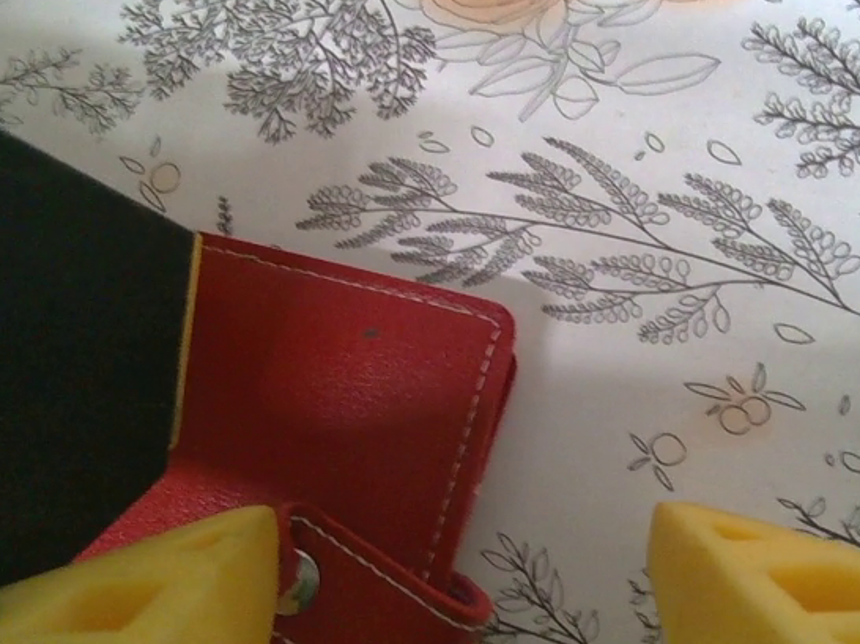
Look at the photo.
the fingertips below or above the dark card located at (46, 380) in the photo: below
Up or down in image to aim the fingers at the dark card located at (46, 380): up
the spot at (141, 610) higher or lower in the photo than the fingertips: lower
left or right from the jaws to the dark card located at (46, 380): left
